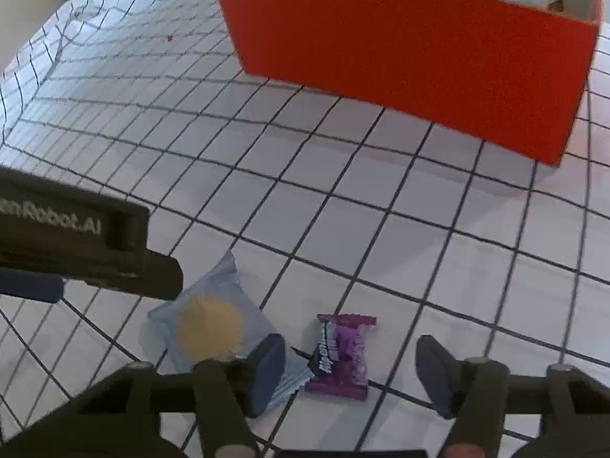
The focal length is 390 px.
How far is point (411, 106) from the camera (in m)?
0.255
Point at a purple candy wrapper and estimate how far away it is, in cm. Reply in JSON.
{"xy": [338, 362], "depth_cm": 17.1}
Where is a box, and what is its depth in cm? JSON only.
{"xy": [465, 26], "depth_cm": 17.6}
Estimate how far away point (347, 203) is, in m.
0.228
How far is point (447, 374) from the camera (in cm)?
9.2
